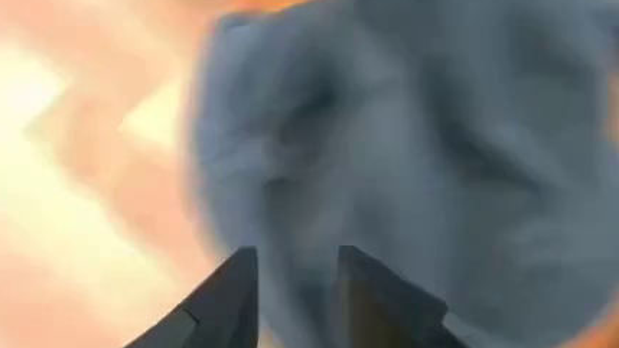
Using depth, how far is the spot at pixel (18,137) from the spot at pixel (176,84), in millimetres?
Straight line: 108mm.

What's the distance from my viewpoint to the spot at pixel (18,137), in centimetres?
Estimated at 28.5cm.

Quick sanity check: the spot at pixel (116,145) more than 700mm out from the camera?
no

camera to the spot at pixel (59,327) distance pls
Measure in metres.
I'd say 0.253m.

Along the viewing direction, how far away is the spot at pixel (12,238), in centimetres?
Somewhere near 26.5cm.

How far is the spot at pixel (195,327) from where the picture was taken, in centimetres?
I'd say 6.4cm.

